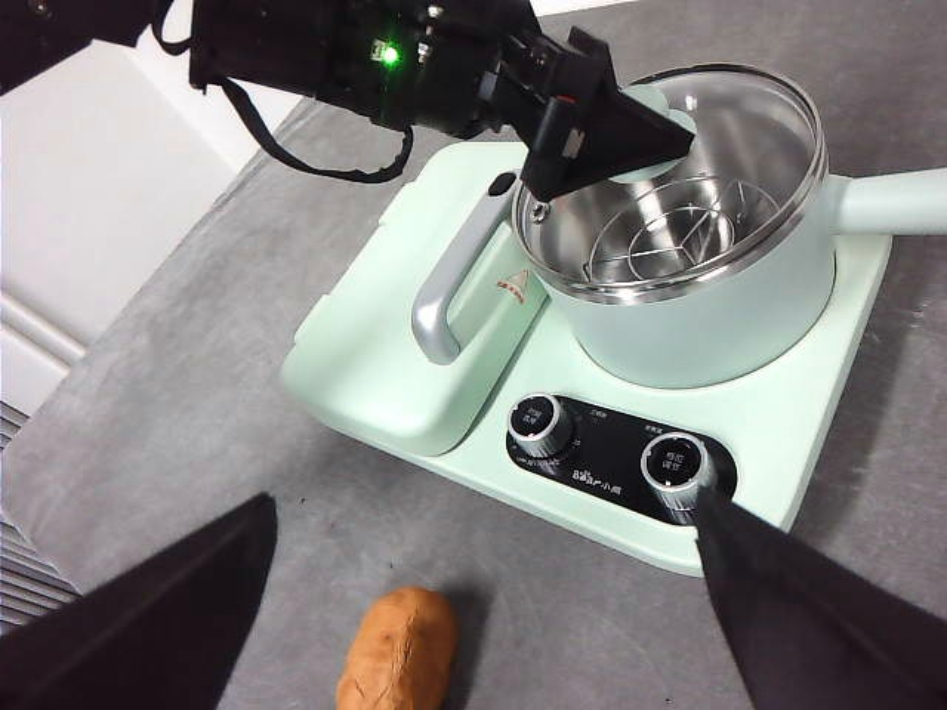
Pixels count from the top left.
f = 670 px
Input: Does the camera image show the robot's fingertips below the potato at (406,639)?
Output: no
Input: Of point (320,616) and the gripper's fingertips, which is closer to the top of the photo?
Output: the gripper's fingertips
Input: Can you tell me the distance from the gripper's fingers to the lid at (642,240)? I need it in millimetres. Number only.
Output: 300
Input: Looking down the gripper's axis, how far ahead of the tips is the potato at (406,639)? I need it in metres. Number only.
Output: 0.181
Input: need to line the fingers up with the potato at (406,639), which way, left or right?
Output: left
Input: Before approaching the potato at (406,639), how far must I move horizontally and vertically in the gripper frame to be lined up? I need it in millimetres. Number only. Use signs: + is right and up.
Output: [-44, -207]
